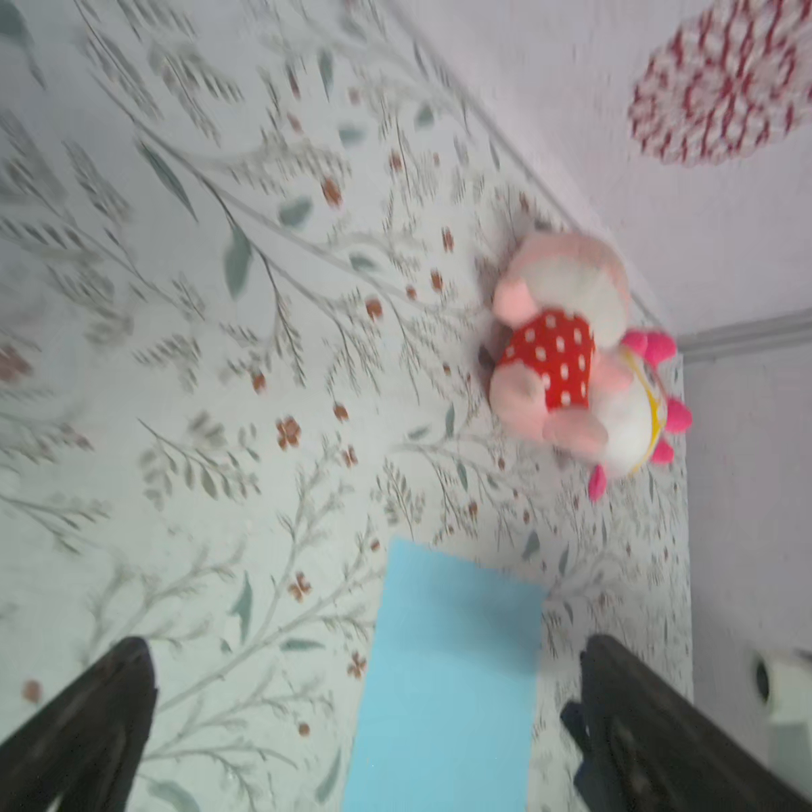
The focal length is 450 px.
Which vertical rule-of-thirds line is the plush toy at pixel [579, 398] nearer to: left or right?
=> Right
Would pushing the plush toy toward the gripper mean moving it rightward in the camera's view?
=> No
